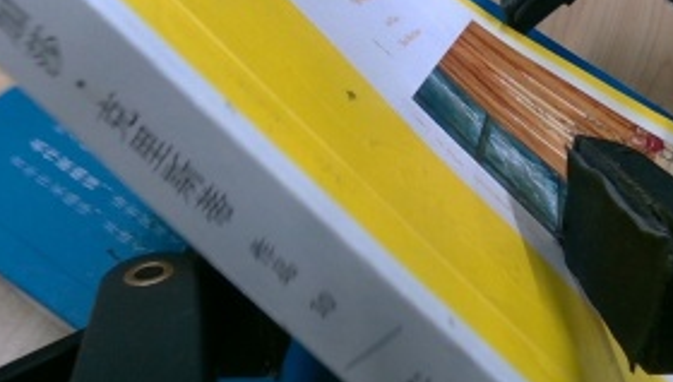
Behind the surface at (623, 181), at a greater camera distance, sits the blue book located at (25, 191), by 48 mm.
Seen from the camera, the surface at (46, 195) lies at a depth of 127 mm.
Looking through the camera, the surface at (13, 380) is about 69 mm away.
Comparing how far the surface at (628, 162) and the surface at (82, 207) are from the camera, the nearer is the surface at (628, 162).
The distance separating the blue book located at (25, 191) and the surface at (664, 301) is roughly 131 mm.
As the crow flies, the surface at (628, 162) to the surface at (623, 181) is 7 mm.
